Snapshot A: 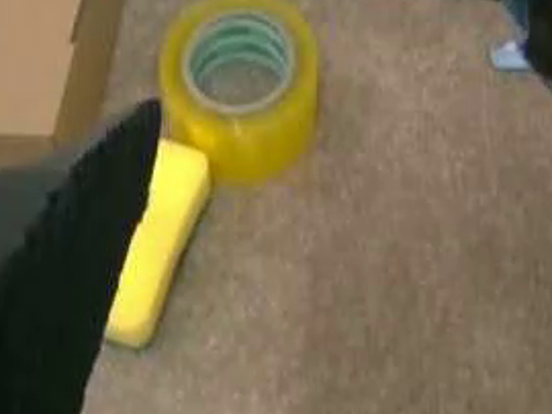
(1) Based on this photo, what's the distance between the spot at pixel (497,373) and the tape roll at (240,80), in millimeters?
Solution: 257 millimeters.
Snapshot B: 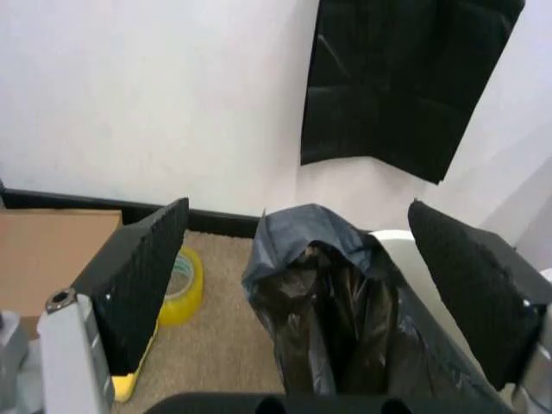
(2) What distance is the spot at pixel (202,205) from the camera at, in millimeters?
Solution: 633 millimeters.
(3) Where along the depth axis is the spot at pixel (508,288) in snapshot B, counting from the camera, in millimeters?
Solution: 76 millimeters.
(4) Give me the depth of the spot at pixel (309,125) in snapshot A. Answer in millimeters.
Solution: 508 millimeters.
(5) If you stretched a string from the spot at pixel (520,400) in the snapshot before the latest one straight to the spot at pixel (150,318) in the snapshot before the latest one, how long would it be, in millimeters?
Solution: 241 millimeters.
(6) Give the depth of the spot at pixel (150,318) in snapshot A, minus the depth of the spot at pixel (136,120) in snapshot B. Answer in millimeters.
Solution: -87 millimeters.
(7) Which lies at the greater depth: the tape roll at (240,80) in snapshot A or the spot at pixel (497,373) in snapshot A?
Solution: The tape roll at (240,80) in snapshot A.
